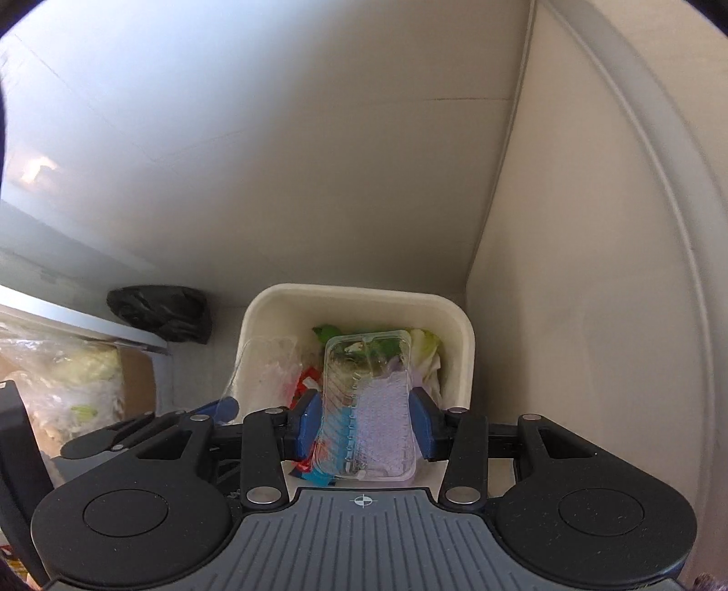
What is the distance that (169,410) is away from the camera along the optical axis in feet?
2.67

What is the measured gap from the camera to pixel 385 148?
0.852 ft

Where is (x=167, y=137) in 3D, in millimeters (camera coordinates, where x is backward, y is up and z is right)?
(-220, 149, -167)

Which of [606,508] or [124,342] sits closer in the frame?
[606,508]

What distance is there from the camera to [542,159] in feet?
0.68

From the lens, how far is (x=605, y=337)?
0.499 feet

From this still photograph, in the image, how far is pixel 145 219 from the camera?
0.36 meters

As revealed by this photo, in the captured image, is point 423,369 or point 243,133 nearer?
point 243,133

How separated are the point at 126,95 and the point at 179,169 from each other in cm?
10.9

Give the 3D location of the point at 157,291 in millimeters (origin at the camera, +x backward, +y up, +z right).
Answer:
(-653, 52, -465)

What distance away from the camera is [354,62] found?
0.566ft

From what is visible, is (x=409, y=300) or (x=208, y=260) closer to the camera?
(x=409, y=300)

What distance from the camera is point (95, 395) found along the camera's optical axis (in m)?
0.61

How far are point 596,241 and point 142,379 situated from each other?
3.032 ft

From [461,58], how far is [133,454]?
0.25 metres

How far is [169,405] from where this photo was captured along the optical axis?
2.701 ft

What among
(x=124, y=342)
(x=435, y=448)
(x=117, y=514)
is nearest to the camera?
(x=117, y=514)

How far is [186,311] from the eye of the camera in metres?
0.69

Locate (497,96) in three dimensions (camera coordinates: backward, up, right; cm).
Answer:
(-19.2, 15.6, 9.3)

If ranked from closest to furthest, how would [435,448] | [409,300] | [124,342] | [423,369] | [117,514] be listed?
[117,514] → [435,448] → [409,300] → [423,369] → [124,342]

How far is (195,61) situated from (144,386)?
31.87 inches

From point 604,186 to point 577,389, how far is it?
0.418 ft

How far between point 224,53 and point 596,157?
228mm
